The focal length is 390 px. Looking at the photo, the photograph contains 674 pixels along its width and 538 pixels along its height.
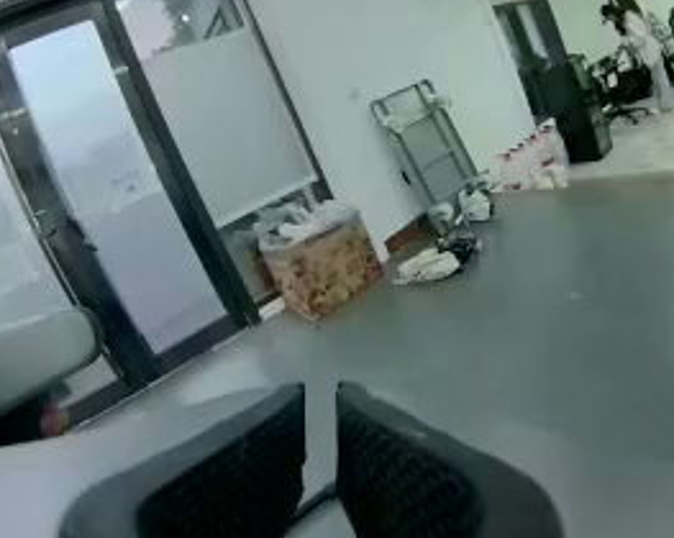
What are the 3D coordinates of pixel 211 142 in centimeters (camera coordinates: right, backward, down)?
(-84.1, -243.0, -83.0)

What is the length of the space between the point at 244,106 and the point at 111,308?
5.244ft

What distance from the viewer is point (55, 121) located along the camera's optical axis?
192.0 cm

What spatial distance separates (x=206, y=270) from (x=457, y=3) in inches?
123.59

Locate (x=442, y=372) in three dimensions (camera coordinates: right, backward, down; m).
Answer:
(0.406, -1.512, 0.409)

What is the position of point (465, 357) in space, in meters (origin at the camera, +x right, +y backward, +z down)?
(0.503, -1.527, 0.356)

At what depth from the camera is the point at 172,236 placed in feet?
7.812

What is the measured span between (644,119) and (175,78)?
5.122 m

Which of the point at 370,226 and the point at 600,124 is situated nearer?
the point at 370,226

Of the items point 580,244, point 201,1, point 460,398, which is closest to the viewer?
point 460,398

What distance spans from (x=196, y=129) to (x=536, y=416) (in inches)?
94.68

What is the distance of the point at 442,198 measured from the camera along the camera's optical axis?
2783 millimetres

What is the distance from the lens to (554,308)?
1.527 metres

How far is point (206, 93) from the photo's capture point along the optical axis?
2.355m

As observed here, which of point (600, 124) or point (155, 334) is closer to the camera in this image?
point (155, 334)

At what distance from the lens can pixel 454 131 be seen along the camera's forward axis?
2.866 metres

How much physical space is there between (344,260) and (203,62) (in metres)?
1.632

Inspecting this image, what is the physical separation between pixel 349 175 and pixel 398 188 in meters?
0.412

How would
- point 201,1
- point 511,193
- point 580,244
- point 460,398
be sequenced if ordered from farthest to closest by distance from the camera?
point 511,193 > point 201,1 > point 580,244 > point 460,398

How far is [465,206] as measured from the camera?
9.011ft

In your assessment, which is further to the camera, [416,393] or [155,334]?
[155,334]

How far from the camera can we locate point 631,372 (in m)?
1.068

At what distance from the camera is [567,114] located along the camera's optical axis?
134.70 inches
